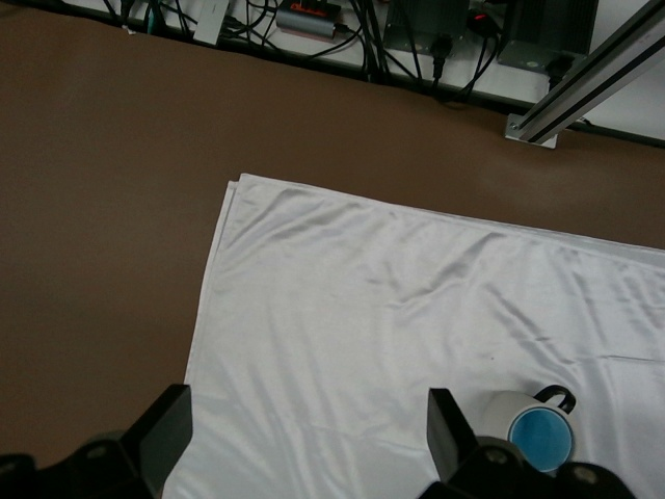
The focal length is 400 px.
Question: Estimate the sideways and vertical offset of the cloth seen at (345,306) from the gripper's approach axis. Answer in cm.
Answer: right 2.4 centimeters, then down 5.3 centimeters

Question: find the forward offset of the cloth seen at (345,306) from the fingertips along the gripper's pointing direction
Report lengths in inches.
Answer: 17.0 inches

